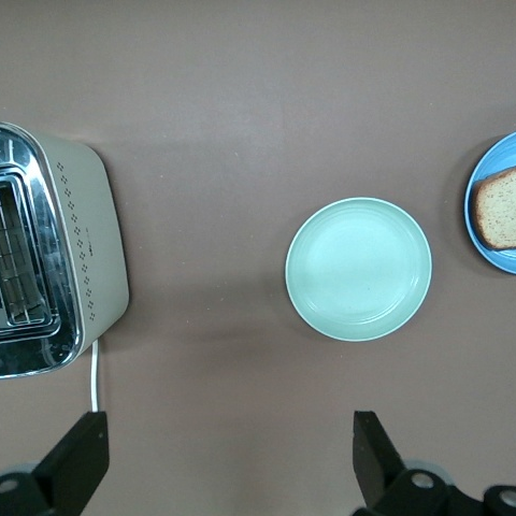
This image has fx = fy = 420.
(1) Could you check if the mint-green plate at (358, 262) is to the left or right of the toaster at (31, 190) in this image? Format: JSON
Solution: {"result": "right"}
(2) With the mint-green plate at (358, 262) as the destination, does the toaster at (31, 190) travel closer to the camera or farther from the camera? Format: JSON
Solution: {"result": "farther"}
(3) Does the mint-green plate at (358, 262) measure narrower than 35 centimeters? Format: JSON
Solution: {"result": true}
